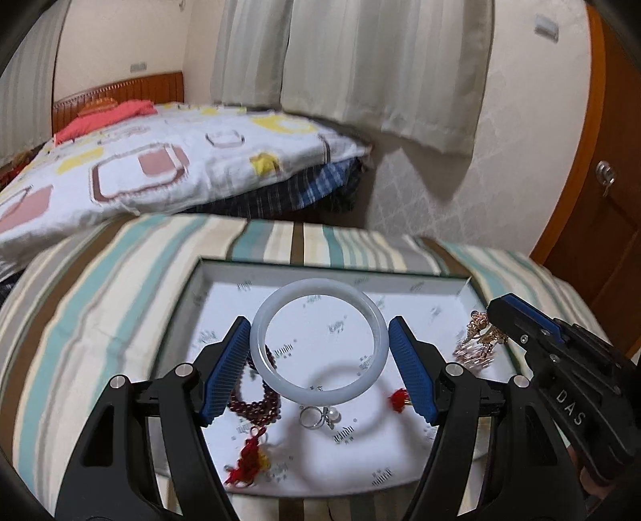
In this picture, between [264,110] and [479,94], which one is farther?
[264,110]

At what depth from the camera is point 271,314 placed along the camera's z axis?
0.411 ft

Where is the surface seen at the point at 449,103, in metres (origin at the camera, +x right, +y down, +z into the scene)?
(0.371, -0.447, 0.536)

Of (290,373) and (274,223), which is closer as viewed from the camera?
(290,373)

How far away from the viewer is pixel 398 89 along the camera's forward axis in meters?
0.666

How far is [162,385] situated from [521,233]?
92.7cm

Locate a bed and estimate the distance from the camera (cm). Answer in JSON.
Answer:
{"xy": [140, 160], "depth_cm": 45.7}

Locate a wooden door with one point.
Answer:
(609, 180)

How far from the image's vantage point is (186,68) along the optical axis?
5.264 ft

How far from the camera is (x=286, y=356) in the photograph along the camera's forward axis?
0.204 meters

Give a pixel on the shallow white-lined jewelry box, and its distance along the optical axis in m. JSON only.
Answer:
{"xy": [337, 269], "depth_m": 0.261}

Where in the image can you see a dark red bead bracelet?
(257, 406)

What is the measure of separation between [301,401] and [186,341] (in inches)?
5.78

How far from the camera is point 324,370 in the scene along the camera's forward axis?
0.652 feet

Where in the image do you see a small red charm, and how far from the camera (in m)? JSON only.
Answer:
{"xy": [399, 399], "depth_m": 0.175}

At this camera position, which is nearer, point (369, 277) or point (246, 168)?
point (369, 277)

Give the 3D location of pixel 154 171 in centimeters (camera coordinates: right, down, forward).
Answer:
(-38.9, -20.3, 45.6)

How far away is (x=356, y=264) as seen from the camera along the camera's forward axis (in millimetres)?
314

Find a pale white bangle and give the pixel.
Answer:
(321, 395)

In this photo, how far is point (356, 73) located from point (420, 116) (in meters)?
0.260

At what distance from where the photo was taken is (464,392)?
2.38 inches

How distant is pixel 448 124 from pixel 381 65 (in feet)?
1.034

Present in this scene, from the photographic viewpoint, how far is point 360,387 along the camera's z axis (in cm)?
10.4
